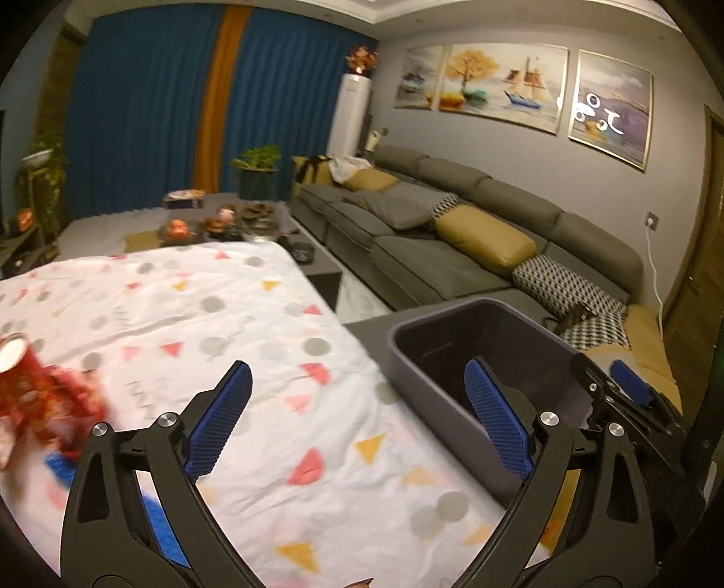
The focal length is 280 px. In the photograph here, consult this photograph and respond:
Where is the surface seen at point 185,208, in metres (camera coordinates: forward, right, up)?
(1.318, -1.000, 0.460)

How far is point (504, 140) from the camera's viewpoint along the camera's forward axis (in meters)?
1.685

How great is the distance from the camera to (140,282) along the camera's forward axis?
0.327 metres

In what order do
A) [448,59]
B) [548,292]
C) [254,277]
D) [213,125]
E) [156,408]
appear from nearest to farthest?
[156,408] → [254,277] → [548,292] → [448,59] → [213,125]

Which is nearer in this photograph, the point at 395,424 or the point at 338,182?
the point at 395,424

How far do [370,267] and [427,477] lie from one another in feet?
4.825

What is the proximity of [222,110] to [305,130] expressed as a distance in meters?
1.033

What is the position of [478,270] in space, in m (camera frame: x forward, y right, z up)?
(1.443, 0.667, 0.102)

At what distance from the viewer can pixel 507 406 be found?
0.075m

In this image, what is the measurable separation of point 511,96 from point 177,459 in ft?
8.032

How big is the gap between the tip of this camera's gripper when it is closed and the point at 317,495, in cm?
13.3

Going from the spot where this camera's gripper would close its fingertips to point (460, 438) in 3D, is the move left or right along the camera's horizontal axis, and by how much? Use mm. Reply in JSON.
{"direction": "right", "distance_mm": 88}

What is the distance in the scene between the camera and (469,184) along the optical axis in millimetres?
1816

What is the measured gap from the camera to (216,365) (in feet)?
0.831

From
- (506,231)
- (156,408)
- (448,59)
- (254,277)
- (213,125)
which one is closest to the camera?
(156,408)

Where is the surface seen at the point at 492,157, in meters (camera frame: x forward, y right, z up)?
(1.811, 1.048, 1.031)

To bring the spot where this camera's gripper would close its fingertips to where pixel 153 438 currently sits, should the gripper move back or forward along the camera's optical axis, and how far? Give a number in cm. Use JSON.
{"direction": "back", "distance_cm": 7.9}

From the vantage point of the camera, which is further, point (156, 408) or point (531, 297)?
point (531, 297)

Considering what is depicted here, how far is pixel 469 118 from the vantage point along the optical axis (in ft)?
6.206

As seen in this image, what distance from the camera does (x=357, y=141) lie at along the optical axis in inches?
116.24

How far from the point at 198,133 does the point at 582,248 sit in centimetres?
346.3

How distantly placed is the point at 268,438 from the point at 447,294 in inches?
42.97

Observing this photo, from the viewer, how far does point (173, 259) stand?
1.311ft

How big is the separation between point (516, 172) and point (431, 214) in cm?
76.9

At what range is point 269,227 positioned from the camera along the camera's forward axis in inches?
33.96

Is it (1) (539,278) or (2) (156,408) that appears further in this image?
(1) (539,278)

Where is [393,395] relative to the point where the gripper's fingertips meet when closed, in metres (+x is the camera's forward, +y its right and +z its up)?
(0.144, 0.036, -0.078)
